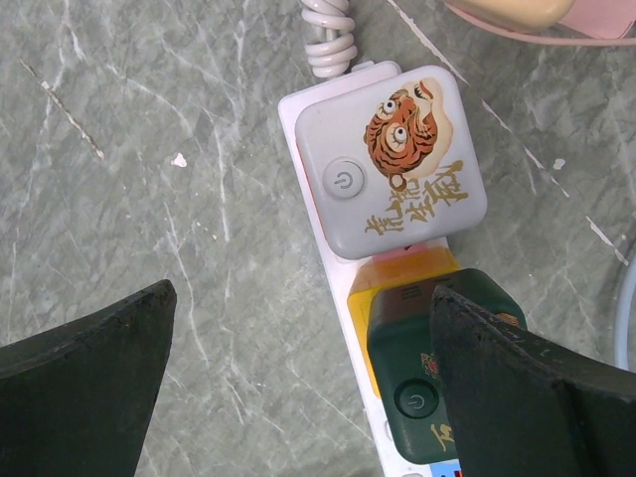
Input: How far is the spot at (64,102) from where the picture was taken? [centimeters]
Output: about 33.3 cm
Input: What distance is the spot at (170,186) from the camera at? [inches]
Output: about 12.8 in
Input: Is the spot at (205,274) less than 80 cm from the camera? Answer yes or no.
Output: yes
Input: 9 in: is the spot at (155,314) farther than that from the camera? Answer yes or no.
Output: no
